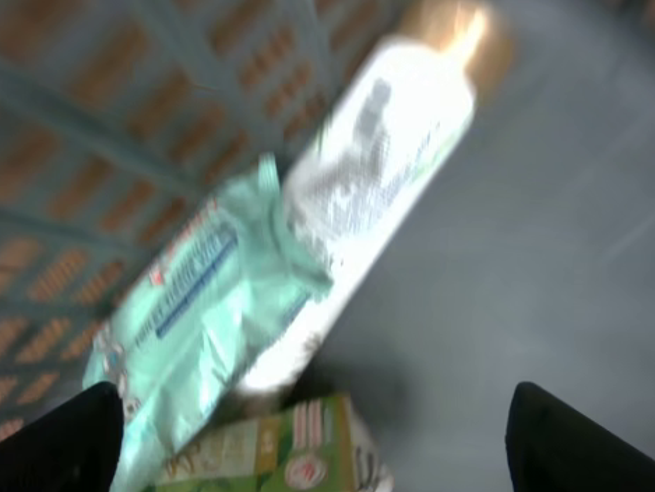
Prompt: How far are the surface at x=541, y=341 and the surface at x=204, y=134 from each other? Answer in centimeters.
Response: 16.3 cm or so.

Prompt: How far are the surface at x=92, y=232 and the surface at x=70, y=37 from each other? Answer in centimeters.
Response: 7.4 cm or so.

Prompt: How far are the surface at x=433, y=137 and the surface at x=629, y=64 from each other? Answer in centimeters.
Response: 10.1 cm or so.

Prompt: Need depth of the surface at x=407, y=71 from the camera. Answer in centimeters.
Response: 17.6 cm or so.

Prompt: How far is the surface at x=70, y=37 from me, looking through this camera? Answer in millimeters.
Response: Around 102 mm.

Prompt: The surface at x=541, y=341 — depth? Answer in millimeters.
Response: It's roughly 199 mm from the lens.

